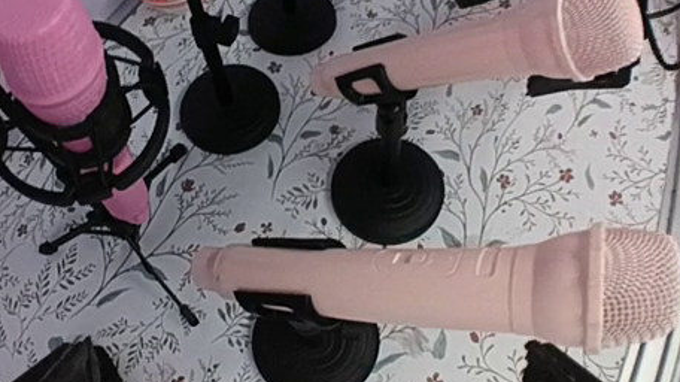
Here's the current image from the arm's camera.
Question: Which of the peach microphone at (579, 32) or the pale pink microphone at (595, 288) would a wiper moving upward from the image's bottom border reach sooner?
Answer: the pale pink microphone

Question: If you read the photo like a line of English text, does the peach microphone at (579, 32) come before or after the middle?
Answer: after

